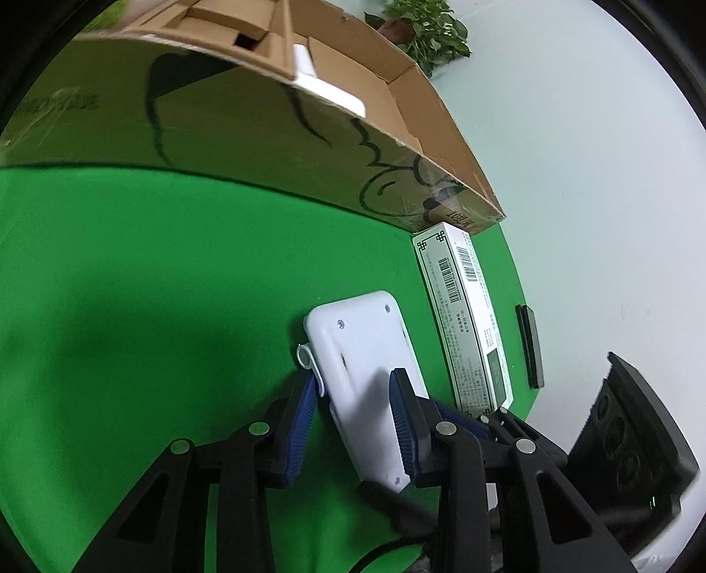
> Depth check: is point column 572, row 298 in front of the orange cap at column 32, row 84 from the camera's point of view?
Not in the image.
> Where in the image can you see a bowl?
Not in the image.
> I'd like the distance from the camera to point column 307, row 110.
~3.9 in.
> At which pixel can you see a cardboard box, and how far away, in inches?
column 264, row 132, 4.2 in
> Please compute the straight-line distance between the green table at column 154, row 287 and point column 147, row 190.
~2.1 in.
